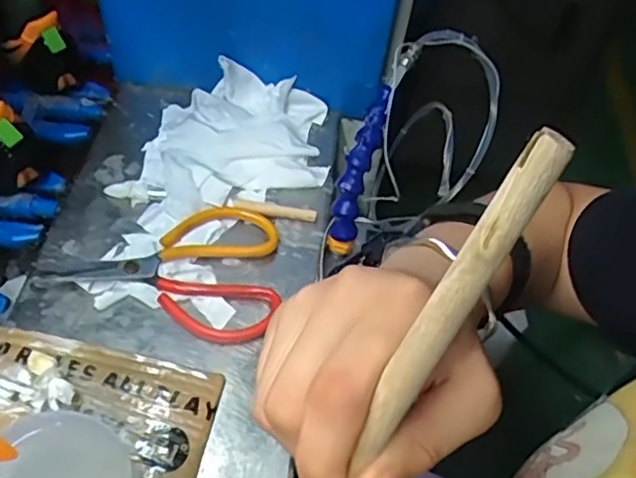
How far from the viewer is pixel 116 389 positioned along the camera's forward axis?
0.451m

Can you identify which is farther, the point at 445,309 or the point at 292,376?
the point at 292,376

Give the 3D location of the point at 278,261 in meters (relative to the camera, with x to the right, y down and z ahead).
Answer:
(-0.035, 0.020, 0.554)

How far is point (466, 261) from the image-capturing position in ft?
0.504

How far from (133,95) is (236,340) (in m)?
0.322

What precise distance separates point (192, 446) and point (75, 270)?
0.181m

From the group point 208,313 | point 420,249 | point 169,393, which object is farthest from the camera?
point 208,313

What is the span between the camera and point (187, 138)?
0.596 metres

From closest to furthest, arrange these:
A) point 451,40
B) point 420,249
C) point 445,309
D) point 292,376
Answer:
point 445,309, point 292,376, point 420,249, point 451,40

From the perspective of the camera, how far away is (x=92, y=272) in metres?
0.514

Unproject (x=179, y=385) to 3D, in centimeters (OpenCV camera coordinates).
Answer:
(-10.2, 10.7, 45.9)

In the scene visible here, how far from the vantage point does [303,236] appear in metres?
0.570

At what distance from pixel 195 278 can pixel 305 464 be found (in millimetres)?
354

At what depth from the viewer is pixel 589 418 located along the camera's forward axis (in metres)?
0.266

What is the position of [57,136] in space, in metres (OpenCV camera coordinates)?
(-0.280, -0.111, 0.671)

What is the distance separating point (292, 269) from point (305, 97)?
0.219 meters

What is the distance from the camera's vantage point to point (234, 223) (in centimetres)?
56.6

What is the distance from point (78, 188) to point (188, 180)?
4.50 inches

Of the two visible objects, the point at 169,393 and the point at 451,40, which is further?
the point at 451,40

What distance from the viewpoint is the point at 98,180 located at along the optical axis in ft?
1.940

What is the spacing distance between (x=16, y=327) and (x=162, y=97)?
299 millimetres

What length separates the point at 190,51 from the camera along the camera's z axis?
0.660m

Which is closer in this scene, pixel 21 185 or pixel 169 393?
pixel 169 393
